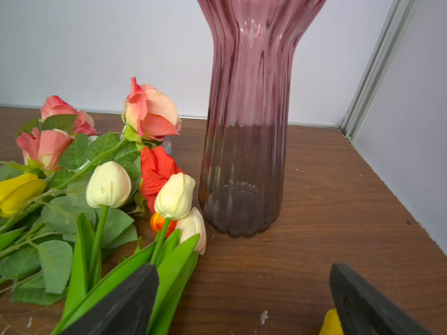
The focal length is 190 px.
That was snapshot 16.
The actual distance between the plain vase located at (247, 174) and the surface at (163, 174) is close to 11.5 cm.
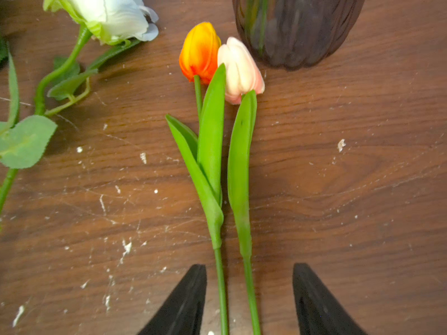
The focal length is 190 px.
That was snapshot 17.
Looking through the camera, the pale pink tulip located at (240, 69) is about 14.8 cm away.
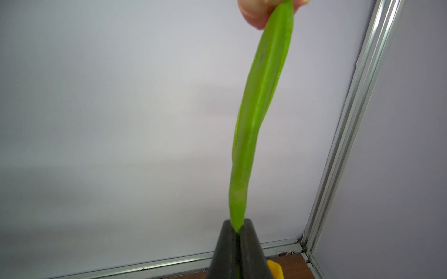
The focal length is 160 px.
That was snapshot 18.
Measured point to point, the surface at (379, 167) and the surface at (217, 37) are 40.5 cm apart.
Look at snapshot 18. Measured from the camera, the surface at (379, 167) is 32.8 cm away.
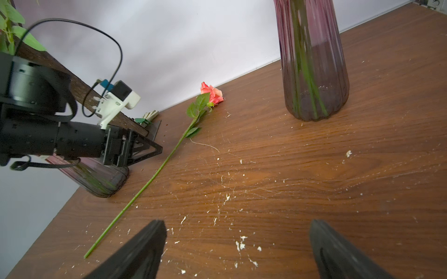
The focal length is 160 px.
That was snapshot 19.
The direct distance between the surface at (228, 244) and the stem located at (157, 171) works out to 28.1 cm.
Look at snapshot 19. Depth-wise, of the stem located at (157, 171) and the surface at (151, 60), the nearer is the stem located at (157, 171).
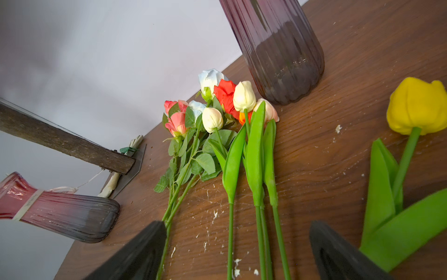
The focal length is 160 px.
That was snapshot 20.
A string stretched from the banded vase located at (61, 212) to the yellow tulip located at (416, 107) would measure 62.8 cm.
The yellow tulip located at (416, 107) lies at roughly 12.2 cm from the camera.
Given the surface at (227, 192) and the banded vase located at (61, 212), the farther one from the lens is the banded vase located at (61, 212).
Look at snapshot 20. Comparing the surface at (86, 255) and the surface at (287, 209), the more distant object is the surface at (86, 255).
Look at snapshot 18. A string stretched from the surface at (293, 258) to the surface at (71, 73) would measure 67.1 cm.
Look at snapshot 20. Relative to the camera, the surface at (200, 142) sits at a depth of 33.3 cm.
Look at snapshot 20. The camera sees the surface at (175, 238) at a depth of 25.5 cm.
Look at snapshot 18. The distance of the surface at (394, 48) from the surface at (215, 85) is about 35.4 cm.
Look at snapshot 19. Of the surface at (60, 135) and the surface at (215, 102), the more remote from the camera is the surface at (215, 102).
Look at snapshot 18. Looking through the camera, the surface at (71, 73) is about 25.2 cm away.
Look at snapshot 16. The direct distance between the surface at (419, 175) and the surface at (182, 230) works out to 39.1 cm.
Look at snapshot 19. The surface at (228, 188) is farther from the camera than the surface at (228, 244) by 6.0 cm.
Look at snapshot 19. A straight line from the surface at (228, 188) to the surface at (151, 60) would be 57.3 cm long.
